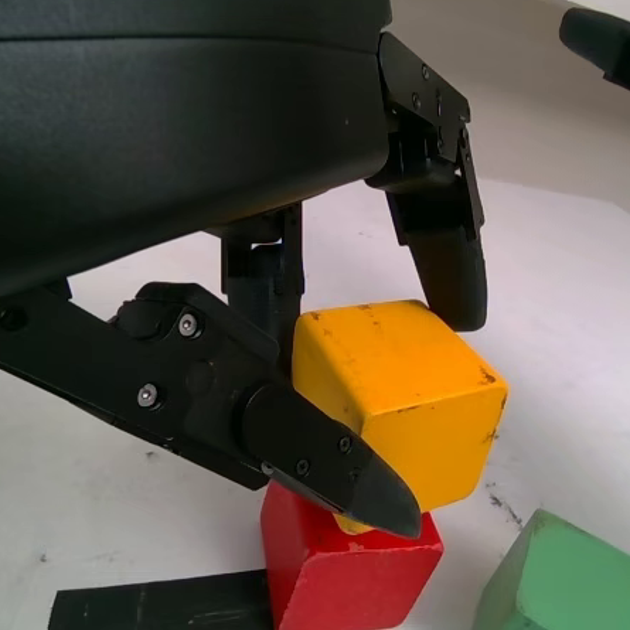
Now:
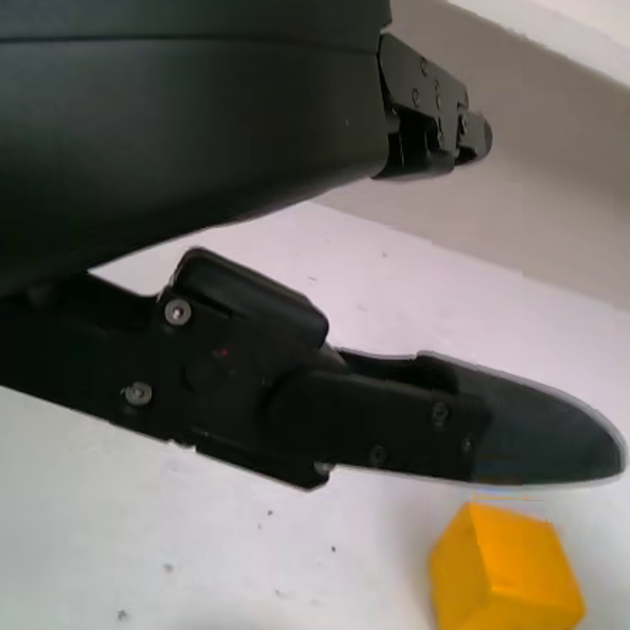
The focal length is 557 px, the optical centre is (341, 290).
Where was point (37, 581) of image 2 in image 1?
[53, 438]
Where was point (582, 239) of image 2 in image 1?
[483, 85]
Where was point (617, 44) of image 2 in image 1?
out of view
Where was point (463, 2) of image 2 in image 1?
out of view
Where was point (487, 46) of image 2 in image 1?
out of view
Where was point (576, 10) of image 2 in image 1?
out of view
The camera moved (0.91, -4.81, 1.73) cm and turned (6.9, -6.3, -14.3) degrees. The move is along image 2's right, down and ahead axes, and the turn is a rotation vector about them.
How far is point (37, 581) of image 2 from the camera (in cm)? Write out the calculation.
Same point in image 1: (53, 438)
Lens distortion: small
Without the rotation = (53, 438) rotated by (-6.9, 6.3, 14.3) degrees = (84, 434)
Disparity in y = 434 - 581 = -147 px
Pixels from centre = 434 - 290 = 144 px
Depth = (focal length * move down - pixels from centre * move ahead) / disparity = (557 * (-4.81) - 144 * 1.73) / (-147) = (-2679.17 - 249.12) / (-147) = -2928.29 / (-147) = 19.9 cm
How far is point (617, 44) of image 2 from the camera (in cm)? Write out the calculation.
Same point in image 1: out of view, so can't triangulate
Estimated depth: about 53.9 cm
